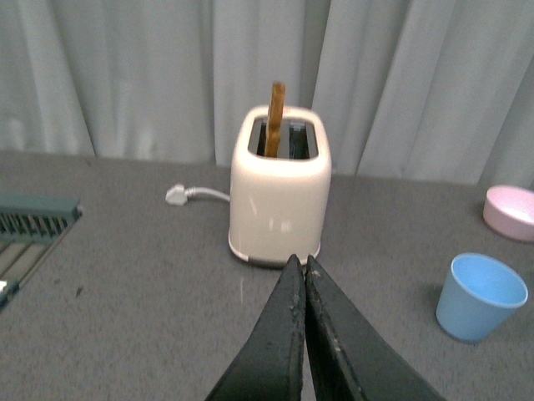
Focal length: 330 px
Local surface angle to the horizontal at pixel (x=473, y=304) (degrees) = 80°
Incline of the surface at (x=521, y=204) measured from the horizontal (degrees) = 48°
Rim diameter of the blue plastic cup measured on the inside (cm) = 7.0 centimeters
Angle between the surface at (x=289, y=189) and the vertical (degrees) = 6°
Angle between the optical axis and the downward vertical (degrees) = 56°
